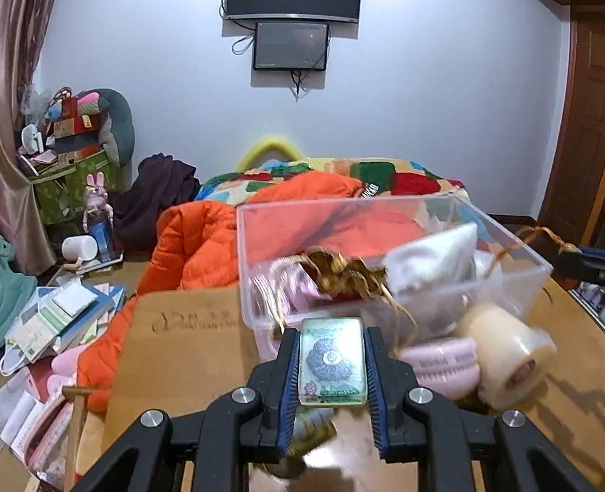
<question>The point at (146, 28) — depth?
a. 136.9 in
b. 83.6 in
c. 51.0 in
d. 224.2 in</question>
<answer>c. 51.0 in</answer>
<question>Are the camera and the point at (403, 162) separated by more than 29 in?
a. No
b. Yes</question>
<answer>b. Yes</answer>
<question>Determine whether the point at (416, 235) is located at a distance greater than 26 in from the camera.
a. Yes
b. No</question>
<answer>b. No</answer>
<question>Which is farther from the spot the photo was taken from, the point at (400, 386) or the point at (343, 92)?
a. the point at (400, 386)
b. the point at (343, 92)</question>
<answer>b. the point at (343, 92)</answer>
